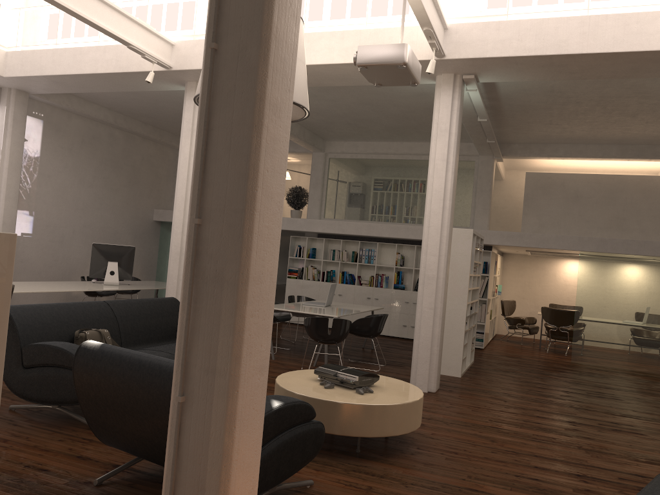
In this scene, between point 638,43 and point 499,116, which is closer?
point 638,43

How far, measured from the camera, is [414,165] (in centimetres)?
1584

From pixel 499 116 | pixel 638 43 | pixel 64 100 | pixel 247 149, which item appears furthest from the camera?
pixel 64 100

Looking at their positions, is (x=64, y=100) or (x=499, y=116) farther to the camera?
(x=64, y=100)

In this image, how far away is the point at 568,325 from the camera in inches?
575

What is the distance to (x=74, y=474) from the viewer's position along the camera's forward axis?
4648 millimetres

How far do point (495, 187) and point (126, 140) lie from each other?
11.5 meters

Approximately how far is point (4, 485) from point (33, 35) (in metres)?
11.4

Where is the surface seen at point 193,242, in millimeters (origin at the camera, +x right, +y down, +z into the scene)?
(-732, -29, 3056)

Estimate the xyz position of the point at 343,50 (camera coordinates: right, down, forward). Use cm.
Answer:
(21, -307, 890)

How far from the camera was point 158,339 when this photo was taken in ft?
26.5

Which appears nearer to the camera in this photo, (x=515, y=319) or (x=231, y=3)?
(x=231, y=3)

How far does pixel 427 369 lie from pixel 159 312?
413 centimetres

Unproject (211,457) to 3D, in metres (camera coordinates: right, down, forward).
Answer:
(-0.62, 1.10, 2.98)

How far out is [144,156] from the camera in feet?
55.6

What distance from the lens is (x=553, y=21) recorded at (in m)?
7.83

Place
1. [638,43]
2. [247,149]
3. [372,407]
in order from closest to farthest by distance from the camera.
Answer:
[247,149] → [372,407] → [638,43]

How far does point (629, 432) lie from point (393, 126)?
885cm

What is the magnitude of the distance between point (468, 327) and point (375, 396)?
559cm

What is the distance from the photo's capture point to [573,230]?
48.2ft

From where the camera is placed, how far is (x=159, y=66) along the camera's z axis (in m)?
10.1

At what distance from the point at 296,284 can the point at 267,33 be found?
43.8 ft

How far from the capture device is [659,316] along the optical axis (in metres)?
13.0
